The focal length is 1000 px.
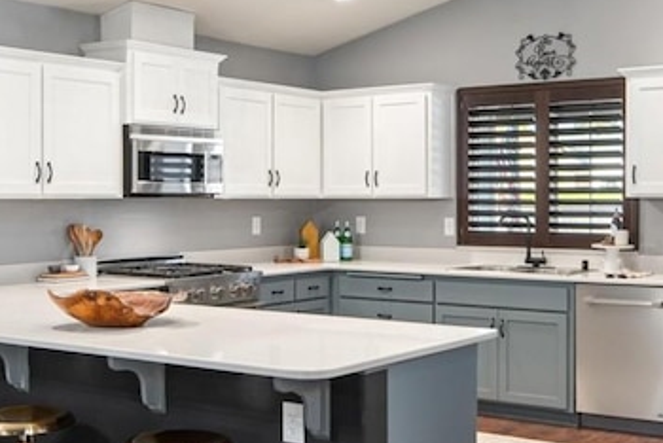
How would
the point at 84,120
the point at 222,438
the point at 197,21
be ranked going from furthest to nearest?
the point at 197,21
the point at 84,120
the point at 222,438

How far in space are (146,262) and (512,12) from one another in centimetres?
280

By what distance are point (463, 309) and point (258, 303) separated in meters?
1.23

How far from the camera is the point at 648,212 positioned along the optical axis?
19.4 ft

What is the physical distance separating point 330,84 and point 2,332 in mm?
4332

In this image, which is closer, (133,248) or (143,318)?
(143,318)

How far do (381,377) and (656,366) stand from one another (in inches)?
117

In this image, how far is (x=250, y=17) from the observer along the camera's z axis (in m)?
6.32

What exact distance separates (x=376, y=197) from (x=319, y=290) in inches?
30.9

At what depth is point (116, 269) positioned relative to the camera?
5.66m

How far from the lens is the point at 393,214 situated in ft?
23.3

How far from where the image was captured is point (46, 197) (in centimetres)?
510

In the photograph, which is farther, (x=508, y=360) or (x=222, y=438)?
(x=508, y=360)

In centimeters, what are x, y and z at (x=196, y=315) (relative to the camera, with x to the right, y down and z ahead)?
(-52, 36, 389)

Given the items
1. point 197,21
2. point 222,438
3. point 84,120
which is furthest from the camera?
point 197,21

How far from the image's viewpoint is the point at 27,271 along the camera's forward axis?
536 cm

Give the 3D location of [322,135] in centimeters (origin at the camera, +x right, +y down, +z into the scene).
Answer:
(-6, -60, 702)

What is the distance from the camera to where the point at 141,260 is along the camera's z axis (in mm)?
6011

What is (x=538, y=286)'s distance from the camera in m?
5.72

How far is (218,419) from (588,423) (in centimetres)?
309

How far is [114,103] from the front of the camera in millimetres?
5425

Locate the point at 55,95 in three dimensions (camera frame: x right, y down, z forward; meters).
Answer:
(-1.39, -0.63, 5.11)

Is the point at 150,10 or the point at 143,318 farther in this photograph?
the point at 150,10
